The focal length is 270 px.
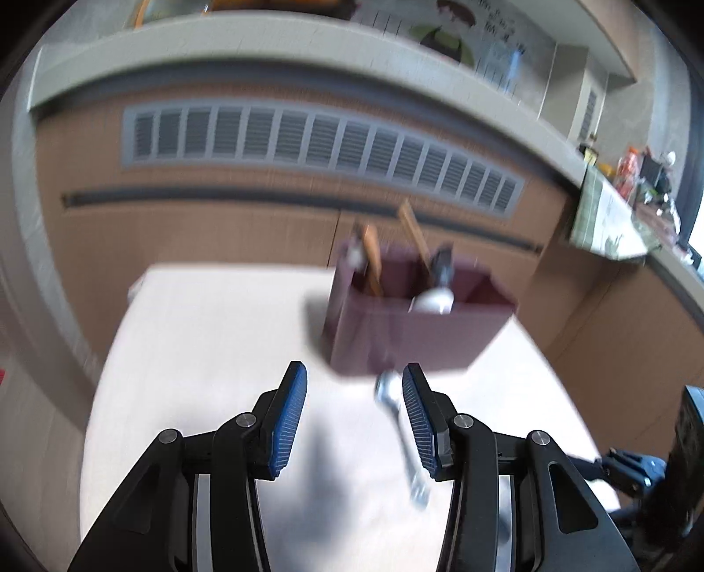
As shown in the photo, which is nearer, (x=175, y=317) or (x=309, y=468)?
(x=309, y=468)

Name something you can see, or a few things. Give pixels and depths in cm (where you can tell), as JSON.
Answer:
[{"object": "long vent grille", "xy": [321, 141], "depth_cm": 27.6}, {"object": "grey counter ledge", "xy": [264, 48]}, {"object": "metal spoon", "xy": [433, 301], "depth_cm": 24.0}, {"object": "maroon utensil box", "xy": [418, 339], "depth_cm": 23.6}, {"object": "metal fork", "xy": [394, 411], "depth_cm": 24.6}, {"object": "white table", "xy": [198, 352], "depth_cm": 23.8}]

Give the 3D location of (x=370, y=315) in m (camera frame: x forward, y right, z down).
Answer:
(0.203, 0.013, 0.013)

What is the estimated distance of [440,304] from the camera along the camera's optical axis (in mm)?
236

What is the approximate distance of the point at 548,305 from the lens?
613 mm

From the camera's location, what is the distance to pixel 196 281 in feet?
1.026

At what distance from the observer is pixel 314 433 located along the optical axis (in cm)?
21.0

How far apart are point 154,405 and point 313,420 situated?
0.486 ft

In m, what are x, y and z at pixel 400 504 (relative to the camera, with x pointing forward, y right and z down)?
(0.172, 0.039, 0.169)

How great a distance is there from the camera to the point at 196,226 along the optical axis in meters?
0.306

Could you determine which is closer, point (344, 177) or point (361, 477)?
point (361, 477)

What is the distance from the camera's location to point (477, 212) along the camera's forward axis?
384 millimetres

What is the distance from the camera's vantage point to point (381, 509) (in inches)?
6.54

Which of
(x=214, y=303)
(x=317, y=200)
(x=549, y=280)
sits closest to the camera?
(x=214, y=303)

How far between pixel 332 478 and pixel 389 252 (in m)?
0.213

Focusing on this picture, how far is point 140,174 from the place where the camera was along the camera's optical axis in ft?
0.767

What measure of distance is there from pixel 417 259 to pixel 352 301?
10.5 cm

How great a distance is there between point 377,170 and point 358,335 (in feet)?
0.704
